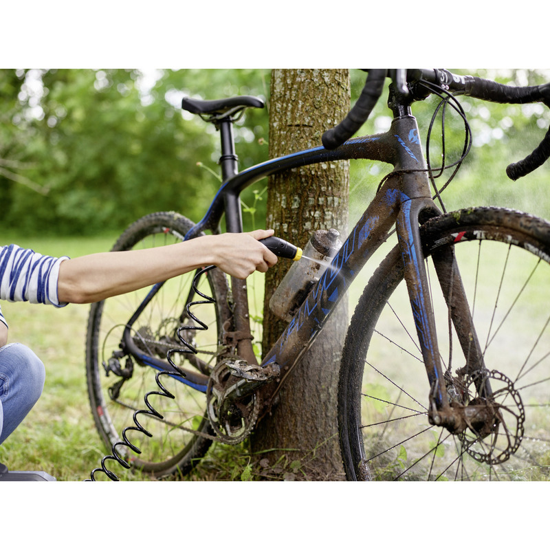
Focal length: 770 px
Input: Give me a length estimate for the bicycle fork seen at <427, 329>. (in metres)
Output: Approximately 0.48 meters.
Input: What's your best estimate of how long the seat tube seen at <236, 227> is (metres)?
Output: Approximately 0.61 meters.
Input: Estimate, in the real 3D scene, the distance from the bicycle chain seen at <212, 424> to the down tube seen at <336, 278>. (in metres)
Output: Approximately 0.49 meters.
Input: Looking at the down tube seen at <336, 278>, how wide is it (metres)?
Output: Approximately 0.06 meters.
